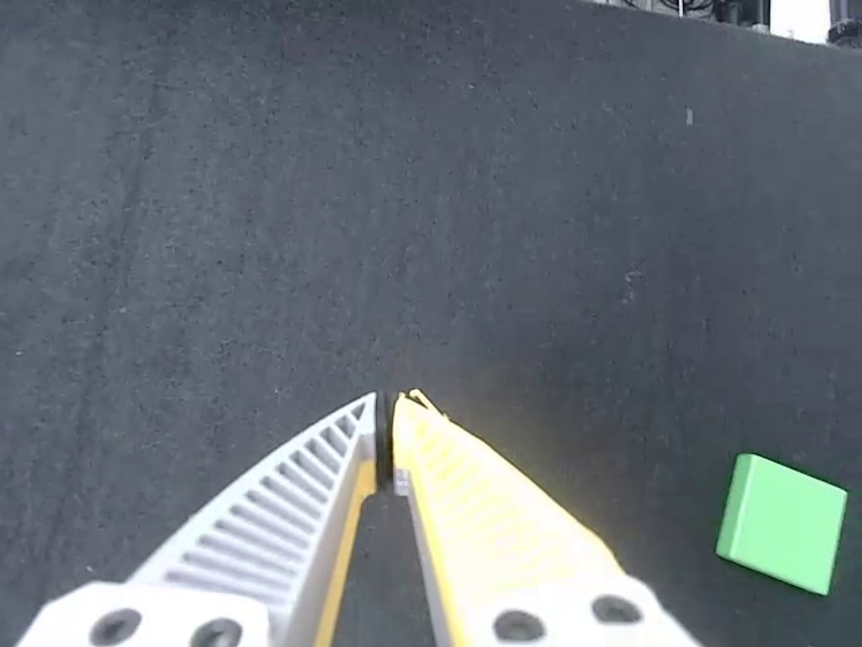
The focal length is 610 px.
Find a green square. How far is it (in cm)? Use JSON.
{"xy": [783, 525], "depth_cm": 19.2}
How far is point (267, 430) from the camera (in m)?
0.189
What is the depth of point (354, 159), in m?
0.206
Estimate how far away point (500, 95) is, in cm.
21.5
